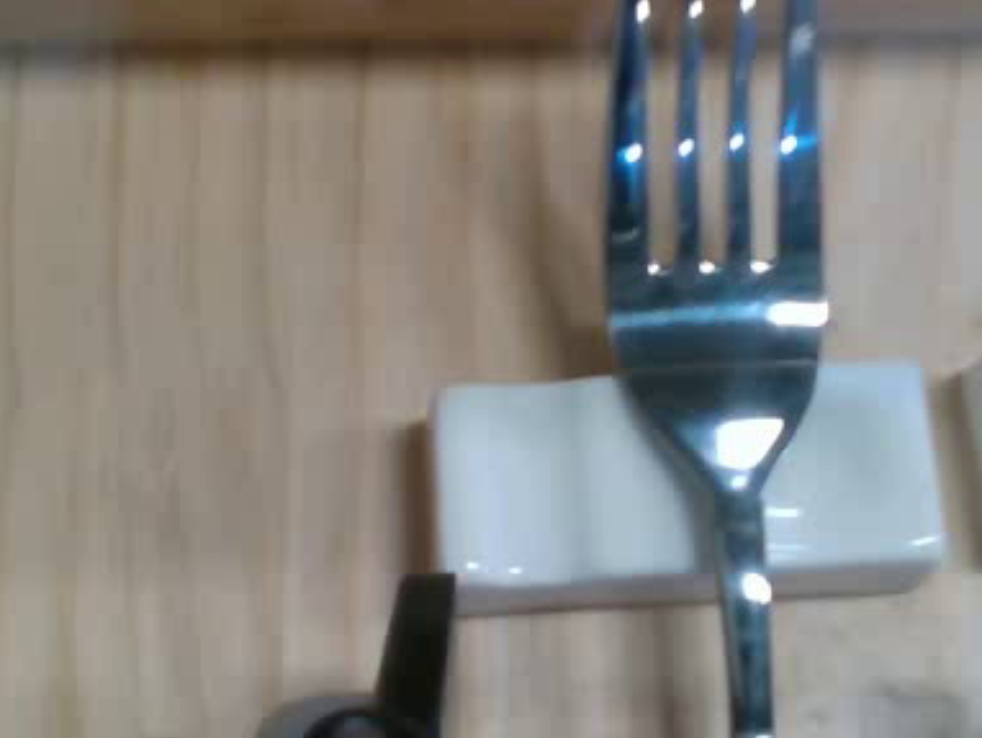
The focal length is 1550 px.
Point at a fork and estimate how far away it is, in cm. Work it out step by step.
Position in the image: (718, 340)
Endpoints: (628, 388), (813, 388)
Apparent size = 813 - 628 = 185 px
Real size: about 2.7 cm
Depth = focal length * real size / apparent size = 1550 * 2.7 / 185 = 22.6 cm
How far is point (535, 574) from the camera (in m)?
0.222
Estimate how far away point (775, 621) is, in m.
0.237
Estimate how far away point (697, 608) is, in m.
0.235
